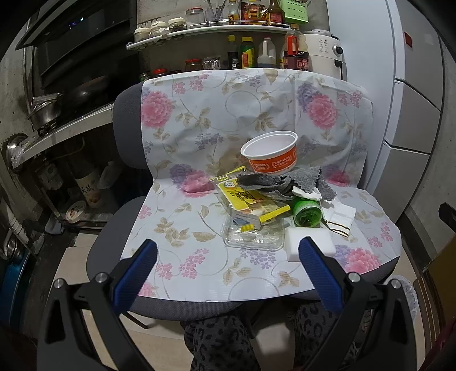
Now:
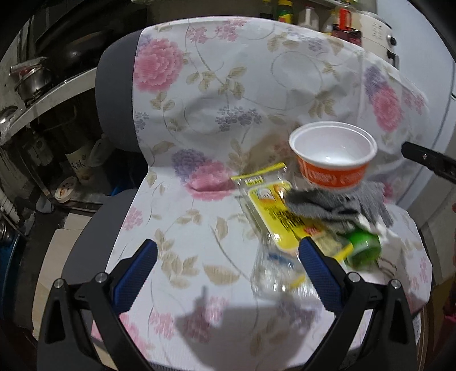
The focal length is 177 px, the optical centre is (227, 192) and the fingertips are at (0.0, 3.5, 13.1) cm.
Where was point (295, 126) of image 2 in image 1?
[247, 140]
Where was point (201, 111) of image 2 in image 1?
[185, 138]
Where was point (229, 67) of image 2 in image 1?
[200, 108]
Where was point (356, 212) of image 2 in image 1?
[289, 184]
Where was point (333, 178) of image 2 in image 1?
[267, 165]
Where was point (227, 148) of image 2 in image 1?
[205, 160]
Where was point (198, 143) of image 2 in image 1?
[186, 159]
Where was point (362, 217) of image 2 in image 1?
[296, 188]
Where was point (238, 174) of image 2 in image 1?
[214, 177]
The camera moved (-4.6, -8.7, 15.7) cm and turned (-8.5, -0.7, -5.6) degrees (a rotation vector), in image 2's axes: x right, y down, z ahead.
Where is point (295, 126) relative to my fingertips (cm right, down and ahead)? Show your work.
In image 1: (247, 140)
Lens distortion: too large to triangulate
Depth by eye ≈ 28.5 cm
Right of the camera ≈ 12.3 cm
Down from the camera ≈ -11.9 cm
From the fingertips = (right, down, depth) - fingertips = (12.3, -11.9, 28.5) - (0.0, 3.5, 13.1) = (12.3, -15.4, 15.4) cm
Between the fingers? no
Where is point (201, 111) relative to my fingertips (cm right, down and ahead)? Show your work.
In image 1: (185, 138)
Lens distortion: small
Corrected for the turn = (185, 138) rotated by (8.5, 0.7, 5.6) degrees = (192, 104)
Disparity in x = 192 - 201 = -9 px, too small to triangulate
Depth by eye ≈ 27.6 cm
Right of the camera ≈ -4.4 cm
Down from the camera ≈ -13.9 cm
From the fingertips = (right, down, depth) - fingertips = (-4.4, -13.9, 27.6) - (0.0, 3.5, 13.1) = (-4.4, -17.4, 14.5) cm
Between the fingers? no
